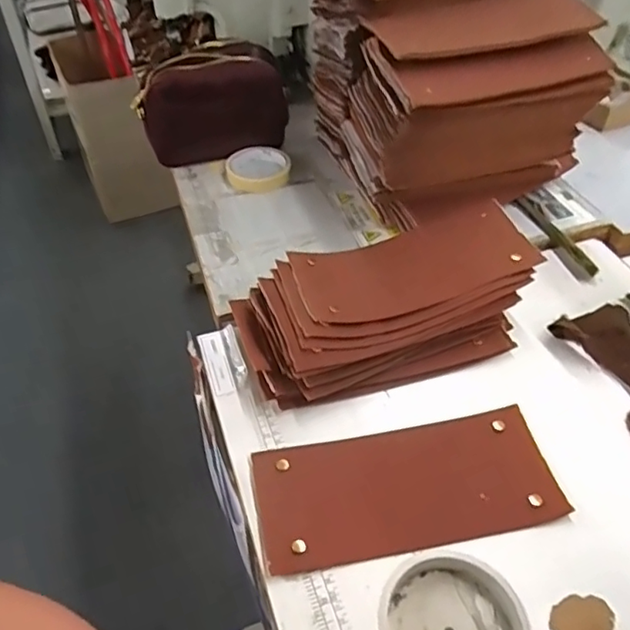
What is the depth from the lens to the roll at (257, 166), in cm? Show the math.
Edges: (224, 169), (290, 169)
True size across the line of sight ≈ 9.5 cm
Size in pixels = 290 - 224 = 66 px
Focal length ≈ 590 px
Distance = focal length * true size / size in pixels = 590 * 9.5 / 66 = 84.9 cm
